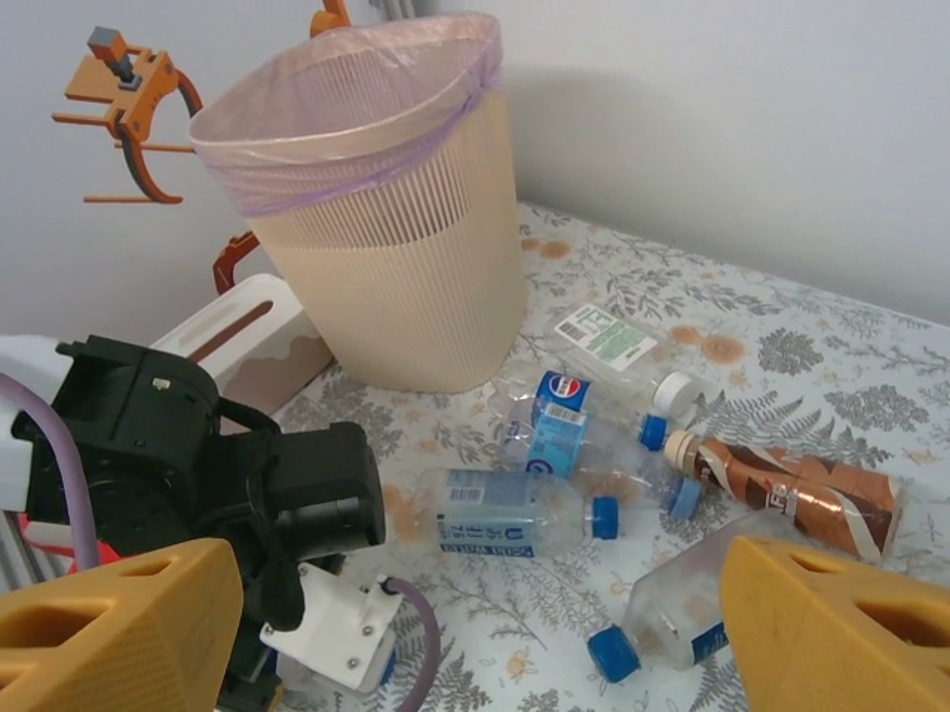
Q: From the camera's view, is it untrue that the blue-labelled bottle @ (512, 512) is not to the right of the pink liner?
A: Yes.
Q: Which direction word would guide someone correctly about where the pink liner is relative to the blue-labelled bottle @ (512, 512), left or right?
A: Left.
